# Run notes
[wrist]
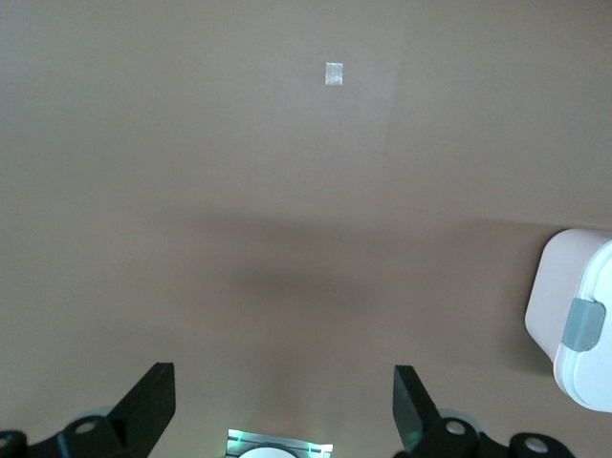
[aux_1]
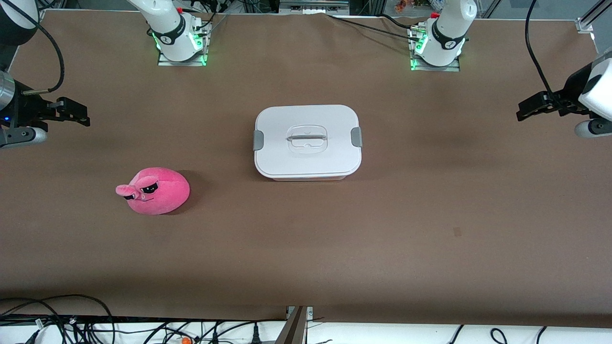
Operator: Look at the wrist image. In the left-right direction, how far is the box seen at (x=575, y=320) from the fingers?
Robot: Estimate: 34 cm to the right.
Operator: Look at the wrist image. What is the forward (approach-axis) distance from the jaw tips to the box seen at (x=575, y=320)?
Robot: 28 cm from the fingertips.
